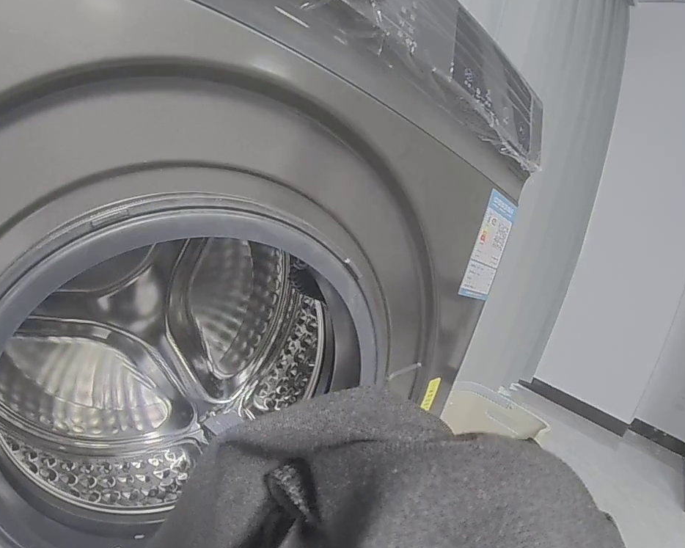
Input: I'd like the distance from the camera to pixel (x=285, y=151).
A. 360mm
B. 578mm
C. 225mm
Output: C
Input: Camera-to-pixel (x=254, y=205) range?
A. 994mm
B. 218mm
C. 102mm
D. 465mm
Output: B
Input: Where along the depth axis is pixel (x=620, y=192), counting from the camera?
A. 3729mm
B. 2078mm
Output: B
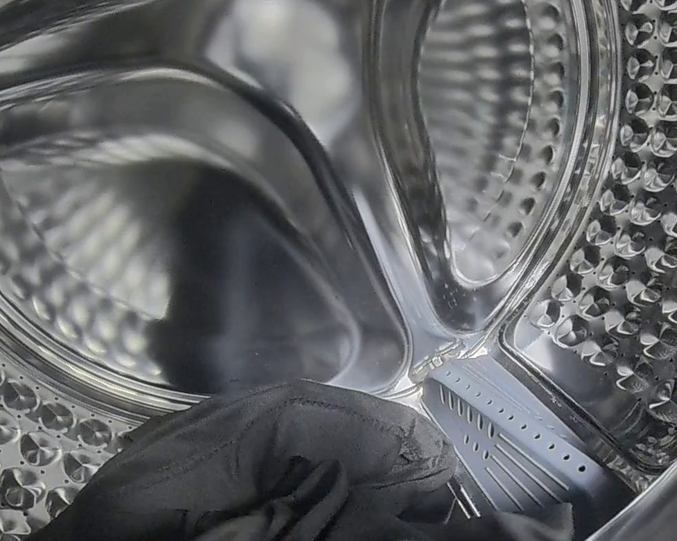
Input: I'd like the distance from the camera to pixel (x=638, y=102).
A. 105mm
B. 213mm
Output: B
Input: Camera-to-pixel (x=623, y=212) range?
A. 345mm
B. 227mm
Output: B
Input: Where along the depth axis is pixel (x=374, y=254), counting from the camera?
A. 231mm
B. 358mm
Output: A
